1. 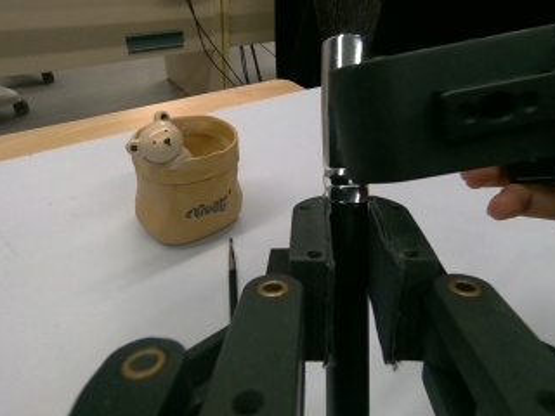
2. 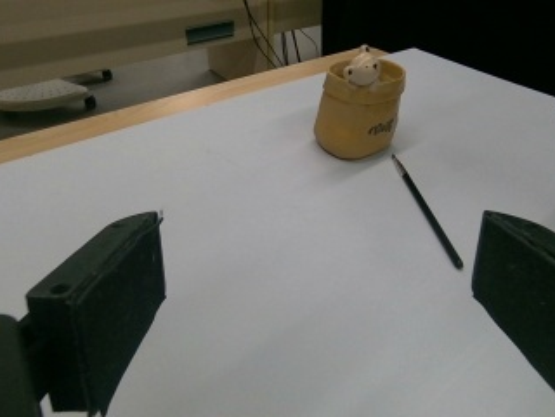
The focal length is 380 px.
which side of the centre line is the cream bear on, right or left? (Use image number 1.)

Left.

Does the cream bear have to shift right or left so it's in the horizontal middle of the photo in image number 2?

Left.

